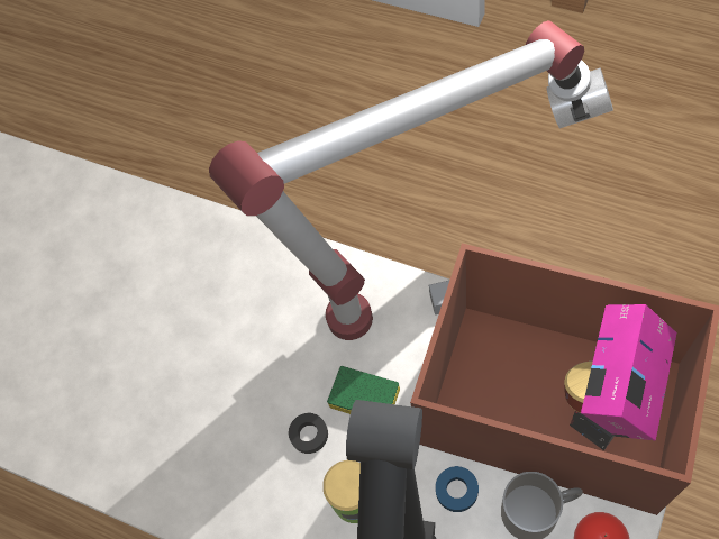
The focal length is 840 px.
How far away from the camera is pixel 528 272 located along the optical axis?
4.123ft

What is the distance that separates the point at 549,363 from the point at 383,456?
2.293 ft

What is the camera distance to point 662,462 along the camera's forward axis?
1284mm

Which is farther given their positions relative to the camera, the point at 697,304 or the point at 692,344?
the point at 692,344

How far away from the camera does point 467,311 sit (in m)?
1.448

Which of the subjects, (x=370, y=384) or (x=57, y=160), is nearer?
(x=370, y=384)

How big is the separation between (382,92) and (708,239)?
100.1 cm

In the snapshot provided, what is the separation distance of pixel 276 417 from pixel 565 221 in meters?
1.122

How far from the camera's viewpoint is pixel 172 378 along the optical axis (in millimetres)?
1459

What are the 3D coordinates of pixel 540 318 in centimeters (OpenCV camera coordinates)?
(30.1, 8.1, 138.6)

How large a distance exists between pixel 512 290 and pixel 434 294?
15.3cm

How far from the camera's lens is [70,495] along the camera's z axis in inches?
54.62

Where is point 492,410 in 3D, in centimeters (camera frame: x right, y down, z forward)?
(21.7, 23.0, 136.5)

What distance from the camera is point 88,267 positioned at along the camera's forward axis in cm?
157.9

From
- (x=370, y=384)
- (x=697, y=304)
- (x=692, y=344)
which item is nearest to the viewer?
(x=697, y=304)

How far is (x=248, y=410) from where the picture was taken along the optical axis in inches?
55.79

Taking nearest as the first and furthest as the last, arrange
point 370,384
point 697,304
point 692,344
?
point 697,304 → point 692,344 → point 370,384

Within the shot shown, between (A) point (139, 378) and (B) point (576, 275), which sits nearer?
(B) point (576, 275)

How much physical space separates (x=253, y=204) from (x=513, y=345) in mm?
616

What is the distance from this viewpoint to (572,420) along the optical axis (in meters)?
1.310

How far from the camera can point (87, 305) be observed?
1.543 meters

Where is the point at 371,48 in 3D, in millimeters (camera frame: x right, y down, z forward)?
(36, -669, 2555)

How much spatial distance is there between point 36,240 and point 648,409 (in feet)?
3.741
